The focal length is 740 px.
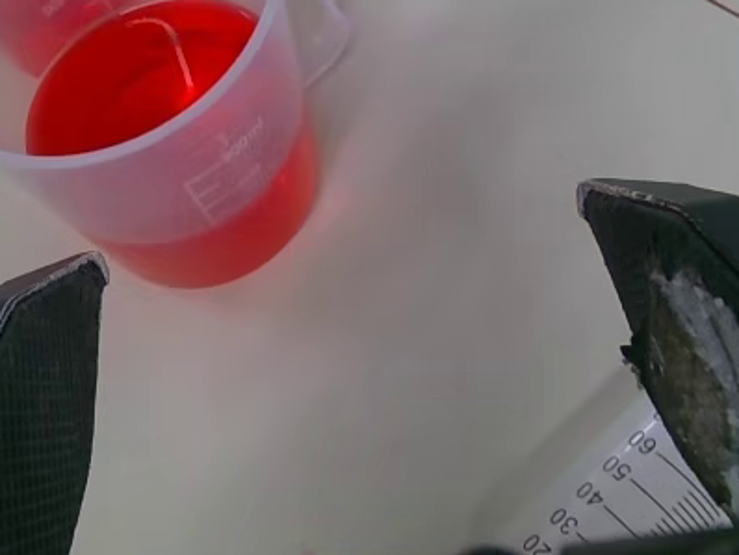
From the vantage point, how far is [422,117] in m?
0.256

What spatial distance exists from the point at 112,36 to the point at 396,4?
0.109m

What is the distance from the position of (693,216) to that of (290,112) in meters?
0.138

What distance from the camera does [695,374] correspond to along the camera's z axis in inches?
3.14

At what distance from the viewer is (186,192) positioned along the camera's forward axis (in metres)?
0.178

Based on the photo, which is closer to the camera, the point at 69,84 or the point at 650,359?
the point at 650,359

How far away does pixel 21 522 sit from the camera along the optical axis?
0.221ft

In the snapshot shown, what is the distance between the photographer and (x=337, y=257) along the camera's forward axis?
0.787 ft

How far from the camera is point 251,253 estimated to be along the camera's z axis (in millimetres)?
224

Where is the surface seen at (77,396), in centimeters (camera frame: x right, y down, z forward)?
(-3.5, 1.4, 8.4)

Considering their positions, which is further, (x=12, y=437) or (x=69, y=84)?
(x=69, y=84)

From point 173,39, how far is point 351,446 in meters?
0.136

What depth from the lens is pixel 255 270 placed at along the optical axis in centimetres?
23.7

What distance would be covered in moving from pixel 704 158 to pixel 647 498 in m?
0.118

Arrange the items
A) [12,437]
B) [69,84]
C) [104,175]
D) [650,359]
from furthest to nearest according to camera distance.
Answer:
[69,84], [104,175], [650,359], [12,437]

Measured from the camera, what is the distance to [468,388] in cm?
22.6

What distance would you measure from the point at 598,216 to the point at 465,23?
0.189 metres

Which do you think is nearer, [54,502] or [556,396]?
[54,502]

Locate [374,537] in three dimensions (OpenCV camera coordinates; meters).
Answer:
(0.001, 0.072, 0.212)

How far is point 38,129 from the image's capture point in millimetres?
206

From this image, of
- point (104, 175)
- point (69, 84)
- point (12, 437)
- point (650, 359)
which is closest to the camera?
point (12, 437)

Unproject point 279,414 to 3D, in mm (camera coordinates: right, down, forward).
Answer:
(-27, 41, 223)

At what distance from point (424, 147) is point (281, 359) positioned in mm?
87
